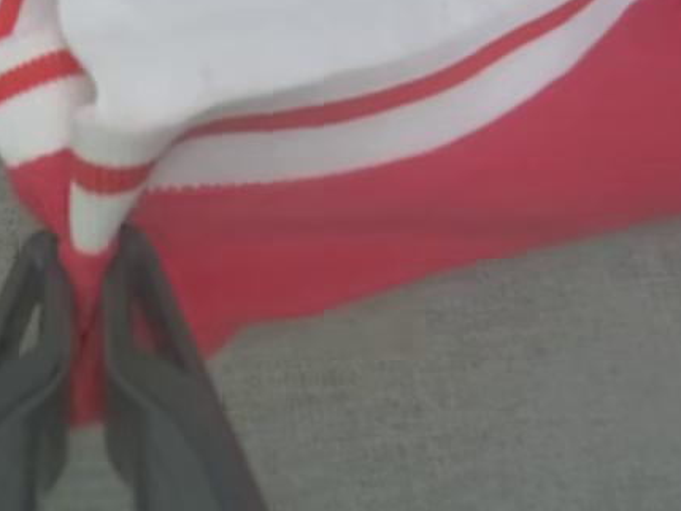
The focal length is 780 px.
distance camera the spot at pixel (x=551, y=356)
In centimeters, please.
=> From where the picture was taken, the spot at pixel (x=551, y=356) is about 18.9 centimeters away.
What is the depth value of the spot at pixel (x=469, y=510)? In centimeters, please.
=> Looking through the camera, the spot at pixel (x=469, y=510) is about 17.2 centimeters away.
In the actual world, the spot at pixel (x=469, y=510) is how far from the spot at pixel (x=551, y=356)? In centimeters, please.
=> The spot at pixel (x=469, y=510) and the spot at pixel (x=551, y=356) sit about 3.9 centimeters from each other.
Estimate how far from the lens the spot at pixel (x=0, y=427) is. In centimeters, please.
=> The range from the camera to the spot at pixel (x=0, y=427) is 6.7 centimeters.
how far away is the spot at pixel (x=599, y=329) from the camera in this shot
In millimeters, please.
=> Seen from the camera, the spot at pixel (x=599, y=329) lies at a depth of 196 millimeters.
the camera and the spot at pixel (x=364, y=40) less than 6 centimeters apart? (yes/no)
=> no
